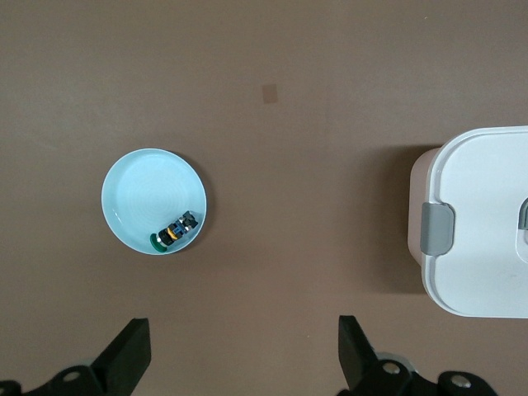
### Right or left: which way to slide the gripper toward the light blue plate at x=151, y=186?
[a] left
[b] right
[a] left

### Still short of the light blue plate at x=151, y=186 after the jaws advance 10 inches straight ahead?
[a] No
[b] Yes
[b] Yes

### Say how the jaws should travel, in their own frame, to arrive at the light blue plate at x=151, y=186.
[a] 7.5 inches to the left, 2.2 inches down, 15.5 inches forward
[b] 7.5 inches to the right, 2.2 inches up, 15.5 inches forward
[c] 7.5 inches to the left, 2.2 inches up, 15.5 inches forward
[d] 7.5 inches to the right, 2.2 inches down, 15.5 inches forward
[c] 7.5 inches to the left, 2.2 inches up, 15.5 inches forward

